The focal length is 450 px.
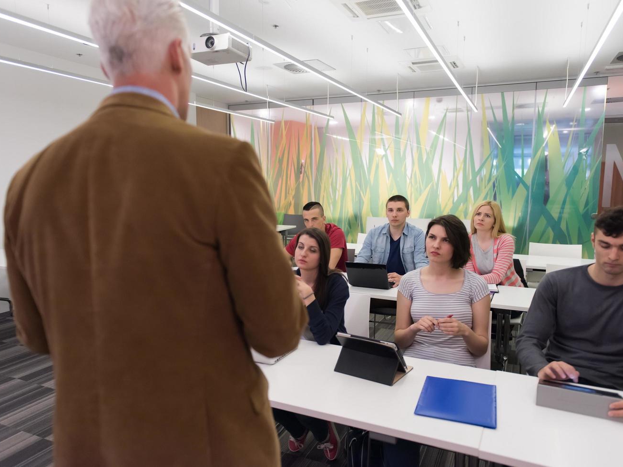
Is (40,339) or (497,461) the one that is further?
(497,461)

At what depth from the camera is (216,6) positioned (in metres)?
3.44

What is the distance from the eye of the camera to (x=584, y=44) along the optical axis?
5403mm

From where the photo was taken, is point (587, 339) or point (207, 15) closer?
point (587, 339)

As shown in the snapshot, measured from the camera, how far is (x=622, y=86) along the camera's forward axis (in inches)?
260

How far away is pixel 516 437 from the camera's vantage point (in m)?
1.42

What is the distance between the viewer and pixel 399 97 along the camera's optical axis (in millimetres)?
8102

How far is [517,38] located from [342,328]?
174 inches

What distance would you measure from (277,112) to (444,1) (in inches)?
211

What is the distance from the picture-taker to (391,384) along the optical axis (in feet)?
5.87

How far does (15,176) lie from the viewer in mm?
810

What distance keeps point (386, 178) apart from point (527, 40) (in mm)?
3459

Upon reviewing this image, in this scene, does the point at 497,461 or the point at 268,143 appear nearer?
the point at 497,461

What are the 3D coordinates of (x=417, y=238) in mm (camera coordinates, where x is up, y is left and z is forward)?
(-46, -982, 4206)

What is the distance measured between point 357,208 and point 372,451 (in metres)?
6.72

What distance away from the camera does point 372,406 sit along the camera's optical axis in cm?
163

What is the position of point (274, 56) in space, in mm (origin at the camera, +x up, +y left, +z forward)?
(2358, 497, 6017)

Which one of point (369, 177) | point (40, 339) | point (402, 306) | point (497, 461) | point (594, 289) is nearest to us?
point (40, 339)

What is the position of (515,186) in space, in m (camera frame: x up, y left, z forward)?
(0.76, -3.28, 7.31)

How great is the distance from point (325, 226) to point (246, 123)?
561 centimetres

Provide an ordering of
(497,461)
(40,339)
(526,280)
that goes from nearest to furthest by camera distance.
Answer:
1. (40,339)
2. (497,461)
3. (526,280)

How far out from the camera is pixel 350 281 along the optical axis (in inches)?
149

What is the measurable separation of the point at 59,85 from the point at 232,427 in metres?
6.99
